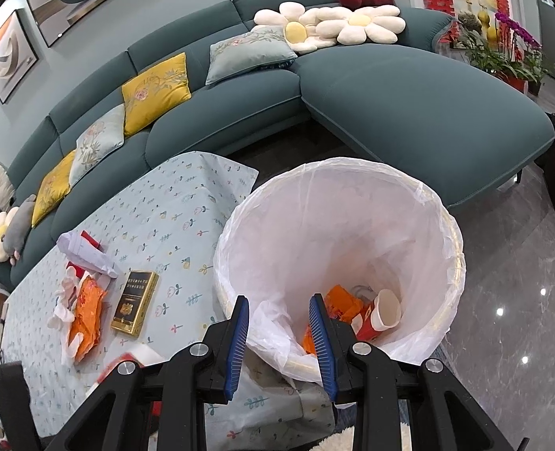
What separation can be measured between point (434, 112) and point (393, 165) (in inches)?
6.86

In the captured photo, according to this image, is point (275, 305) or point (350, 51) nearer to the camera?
point (275, 305)

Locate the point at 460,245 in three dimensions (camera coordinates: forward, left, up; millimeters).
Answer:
(180, -169, -15)

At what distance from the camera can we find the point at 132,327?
247 millimetres

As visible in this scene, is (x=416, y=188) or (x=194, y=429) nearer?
(x=194, y=429)

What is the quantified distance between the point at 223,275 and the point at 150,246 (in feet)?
0.630

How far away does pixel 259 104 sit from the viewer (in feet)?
2.872

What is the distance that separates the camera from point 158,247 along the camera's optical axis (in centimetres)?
34.3

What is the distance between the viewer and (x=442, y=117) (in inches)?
16.67

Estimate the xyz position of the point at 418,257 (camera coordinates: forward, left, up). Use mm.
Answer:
(262, -172, -37)

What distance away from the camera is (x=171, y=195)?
42.2cm

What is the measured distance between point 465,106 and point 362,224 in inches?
18.68

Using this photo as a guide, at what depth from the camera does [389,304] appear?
33.5cm

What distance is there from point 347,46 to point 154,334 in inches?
52.12

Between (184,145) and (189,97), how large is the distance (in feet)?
1.019

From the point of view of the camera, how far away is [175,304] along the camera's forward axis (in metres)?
0.265

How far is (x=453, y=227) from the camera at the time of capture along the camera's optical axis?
0.636 ft

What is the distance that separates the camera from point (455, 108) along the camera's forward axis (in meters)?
0.431

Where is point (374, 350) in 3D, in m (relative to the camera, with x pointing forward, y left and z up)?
(0.073, -0.034, -0.043)

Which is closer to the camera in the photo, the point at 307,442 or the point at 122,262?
the point at 307,442

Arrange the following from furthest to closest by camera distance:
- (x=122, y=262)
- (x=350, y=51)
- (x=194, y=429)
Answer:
(x=350, y=51) > (x=122, y=262) > (x=194, y=429)

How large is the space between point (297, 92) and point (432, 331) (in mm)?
954

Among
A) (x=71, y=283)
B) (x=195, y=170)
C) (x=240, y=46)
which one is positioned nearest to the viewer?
(x=71, y=283)
